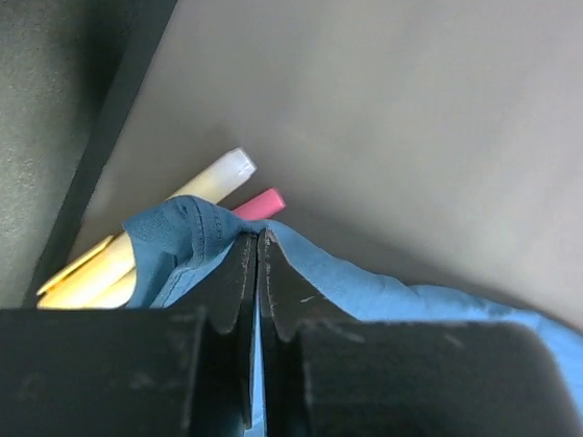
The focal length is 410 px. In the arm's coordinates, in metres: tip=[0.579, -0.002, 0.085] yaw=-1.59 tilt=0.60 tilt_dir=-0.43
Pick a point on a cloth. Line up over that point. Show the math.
Cloth: at (183, 238)
Spot straight below the gripper: (228, 191)
Error right in the image ≈ -0.026 m
Error up in the image ≈ 0.003 m
Image right, in the arm's axes = (cos(yaw), sin(yaw)) = (cos(-1.59), sin(-1.59)) = (-0.019, -1.000)
Image up, in the arm's axes = (-sin(yaw), cos(yaw)) = (1.000, -0.019)
Move = error right × image right + error up × image up = -0.026 × (-0.019, -1.000) + 0.003 × (1.000, -0.019) = (0.003, 0.026) m
Goal = tip + move = (0.579, -0.002) + (0.003, 0.026) = (0.582, 0.024) m
Distance to move = √(0.003² + 0.026²) = 0.026 m
Lined up already (within 0.02 m)? 0.026 ≥ 0.02, so no
